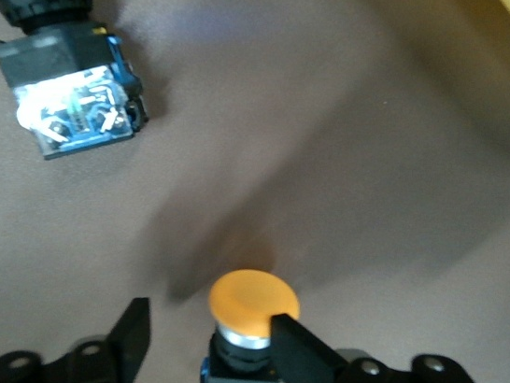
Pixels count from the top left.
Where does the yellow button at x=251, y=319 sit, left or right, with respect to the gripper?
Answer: Right.
